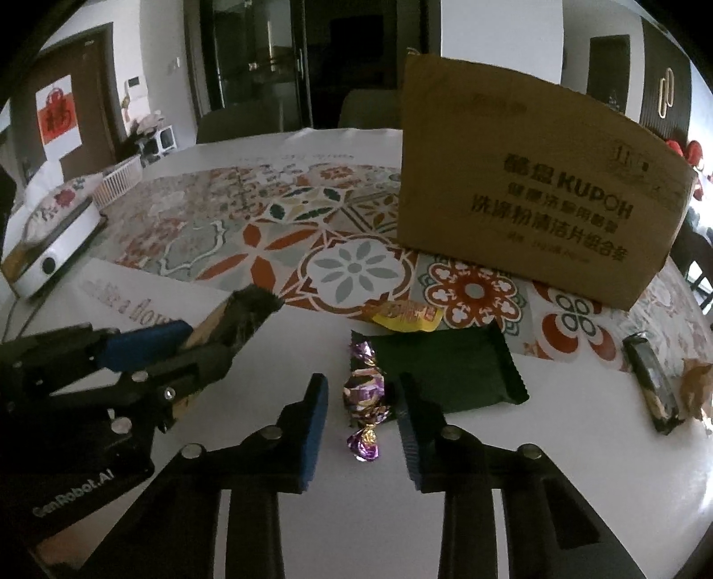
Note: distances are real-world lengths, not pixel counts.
the point at (281, 468) → the point at (270, 415) length: 73 mm
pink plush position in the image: No pink plush in view
distance between the point at (234, 201) and the point at (182, 253): 113 mm
